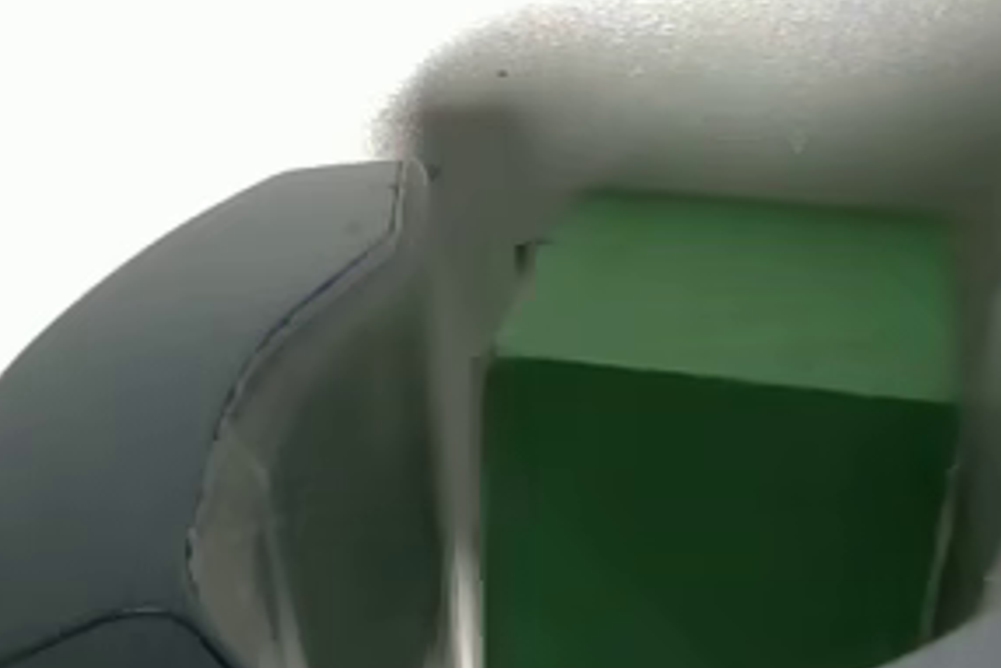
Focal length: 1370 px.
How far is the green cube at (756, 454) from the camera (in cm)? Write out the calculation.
True size ≈ 3.8 cm
Edge pixels: (481, 454), (957, 454)
Apparent size = 957 - 481 = 476 px
Depth = focal length * true size / apparent size = 1370 * 3.8 / 476 = 10.9 cm
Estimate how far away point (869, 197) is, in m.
0.14
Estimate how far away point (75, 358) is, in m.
0.10
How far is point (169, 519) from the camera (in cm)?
8.1
